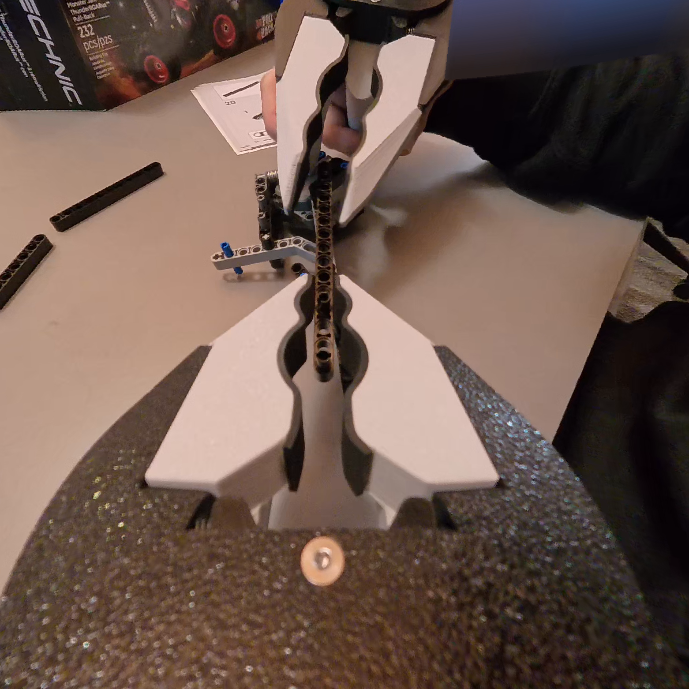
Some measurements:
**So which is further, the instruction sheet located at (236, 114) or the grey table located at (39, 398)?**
The instruction sheet

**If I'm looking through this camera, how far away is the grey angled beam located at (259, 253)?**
Around 20 cm

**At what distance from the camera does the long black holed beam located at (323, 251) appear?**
Around 16 cm

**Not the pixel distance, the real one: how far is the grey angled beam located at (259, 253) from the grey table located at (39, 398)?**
Around 13 cm

